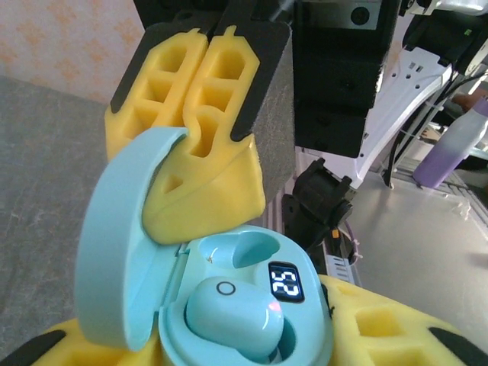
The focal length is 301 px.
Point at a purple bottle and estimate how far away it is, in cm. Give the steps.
Position in the image: (461, 137)
Edges: (444, 133), (468, 154)
Span in the image = √((468 − 444)² + (154 − 133)²) = 32 px
Real span ≈ 7.3 cm
Depth = focal length × real span / span in the image = 301 × 7.3 / 32 = 68.7 cm
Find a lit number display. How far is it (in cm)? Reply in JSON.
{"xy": [286, 282], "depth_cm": 7.4}
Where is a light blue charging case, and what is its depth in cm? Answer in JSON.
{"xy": [305, 319], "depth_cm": 6.4}
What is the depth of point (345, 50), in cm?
11.1
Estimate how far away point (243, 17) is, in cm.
9.3
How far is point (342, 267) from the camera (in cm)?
50.3
